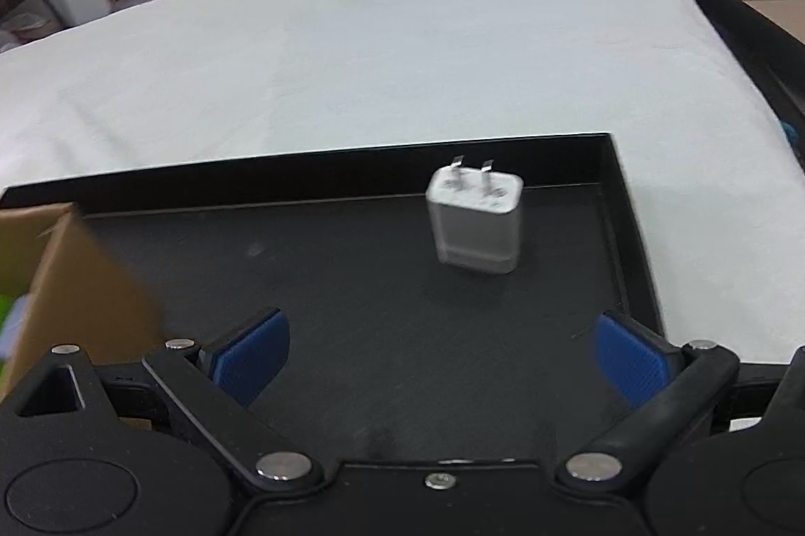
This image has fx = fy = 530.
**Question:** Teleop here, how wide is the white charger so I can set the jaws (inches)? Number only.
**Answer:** 1.5

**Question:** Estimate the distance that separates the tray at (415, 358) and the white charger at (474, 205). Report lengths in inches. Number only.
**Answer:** 2.7

